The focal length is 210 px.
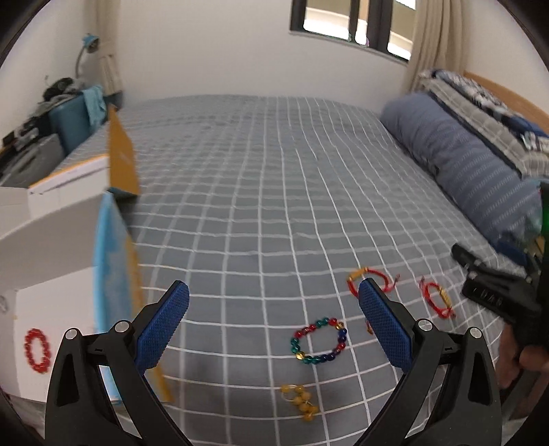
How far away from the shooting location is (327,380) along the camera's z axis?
0.18 metres

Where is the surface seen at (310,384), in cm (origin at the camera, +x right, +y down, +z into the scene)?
(4.1, 17.3, 17.8)

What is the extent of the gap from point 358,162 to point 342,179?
15.8 centimetres

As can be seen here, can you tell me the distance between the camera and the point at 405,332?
0.06 metres

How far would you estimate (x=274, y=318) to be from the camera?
23.4 centimetres

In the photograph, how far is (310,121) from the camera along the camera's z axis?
0.81 m

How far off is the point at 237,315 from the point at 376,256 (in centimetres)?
23.8

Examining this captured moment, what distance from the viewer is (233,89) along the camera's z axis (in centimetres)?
94.4

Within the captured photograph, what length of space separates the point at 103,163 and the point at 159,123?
0.51 m

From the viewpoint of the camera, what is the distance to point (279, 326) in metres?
0.23

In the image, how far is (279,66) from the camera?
86.5 cm

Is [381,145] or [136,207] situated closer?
[136,207]

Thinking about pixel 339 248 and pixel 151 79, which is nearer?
pixel 339 248

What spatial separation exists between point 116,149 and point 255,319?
12.29 inches

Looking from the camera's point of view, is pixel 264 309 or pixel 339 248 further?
pixel 339 248

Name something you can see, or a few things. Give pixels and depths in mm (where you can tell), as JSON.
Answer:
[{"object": "multicoloured bead bracelet", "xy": [319, 339]}, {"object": "red bead bracelet", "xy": [37, 350]}, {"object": "yellow bead bracelet", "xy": [300, 401]}, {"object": "grey checked bedsheet", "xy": [260, 192], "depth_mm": 432}, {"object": "white box", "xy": [55, 295]}]

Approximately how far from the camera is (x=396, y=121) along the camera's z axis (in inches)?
30.23

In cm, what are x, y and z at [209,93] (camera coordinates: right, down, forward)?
(-34.4, -71.4, 94.6)
